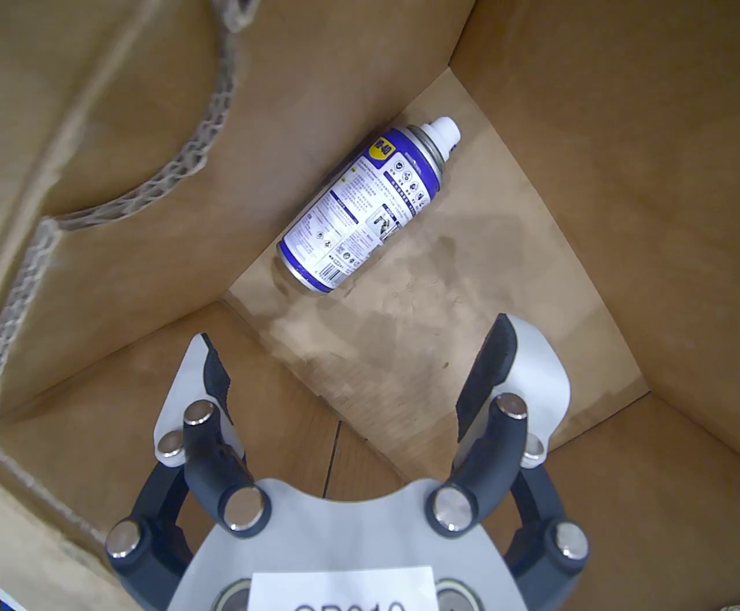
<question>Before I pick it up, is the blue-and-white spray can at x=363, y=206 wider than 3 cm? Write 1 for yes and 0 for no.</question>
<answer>1</answer>
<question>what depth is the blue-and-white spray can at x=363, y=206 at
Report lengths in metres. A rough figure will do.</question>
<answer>approximately 0.15 m</answer>
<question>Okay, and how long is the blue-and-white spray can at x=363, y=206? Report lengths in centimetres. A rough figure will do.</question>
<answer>approximately 13 cm</answer>
